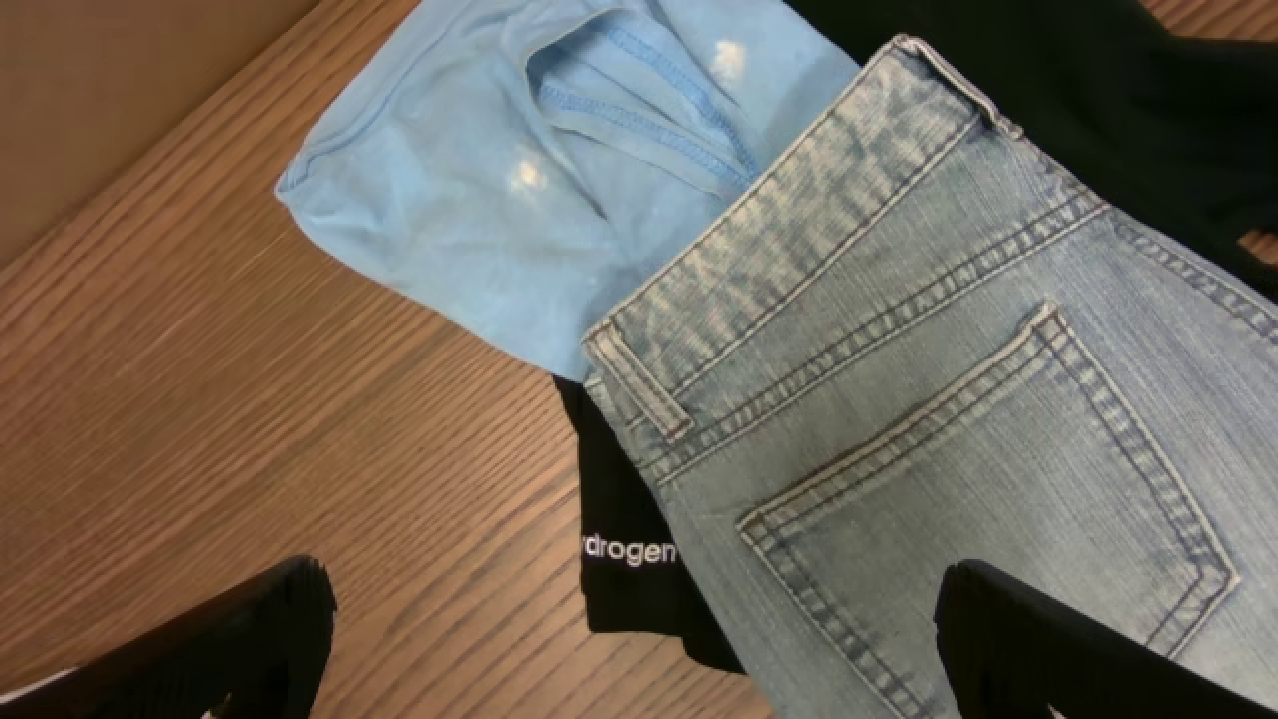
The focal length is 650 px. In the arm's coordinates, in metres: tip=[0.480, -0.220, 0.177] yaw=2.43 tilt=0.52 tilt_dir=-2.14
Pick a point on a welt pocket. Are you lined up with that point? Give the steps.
Welt pocket: pixel (1019, 478)
Where the gripper would land: (668, 485)
Offset right in the picture ≈ 0.121 m
Offset up in the picture ≈ 0.005 m
Picture right, in the arm's axes = (cos(yaw), sin(yaw)) = (cos(2.43), sin(2.43)) = (-0.757, 0.653)
Picture up, in the arm's axes = (-sin(yaw), cos(yaw)) = (-0.653, -0.757)
Move = offset right × picture right + offset up × picture up = 0.121 × (-0.757, 0.653) + 0.005 × (-0.653, -0.757) = (-0.095, 0.075) m
New position = tip + move = (0.480, -0.220) + (-0.095, 0.075) = (0.385, -0.145) m
Distance to move = √((-0.095)² + 0.075²) = 0.121 m
Lined up (within 0.02 m)? 0.121 ≥ 0.02, so no
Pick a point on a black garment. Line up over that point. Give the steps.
Black garment: pixel (641, 592)
Where the gripper would land: (668, 485)
Offset right in the picture ≈ -0.011 m
Offset up in the picture ≈ -0.044 m
Picture right, in the arm's axes = (cos(yaw), sin(yaw)) = (cos(2.43), sin(2.43)) = (-0.757, 0.653)
Picture up, in the arm's axes = (-sin(yaw), cos(yaw)) = (-0.653, -0.757)
Move = offset right × picture right + offset up × picture up = -0.011 × (-0.757, 0.653) + (-0.044) × (-0.653, -0.757) = (0.037, 0.026) m
New position = tip + move = (0.480, -0.220) + (0.037, 0.026) = (0.517, -0.194) m
Distance to move = √(0.037² + 0.026²) = 0.045 m
Lined up before moving (within 0.02 m)? 0.045 ≥ 0.02, so no
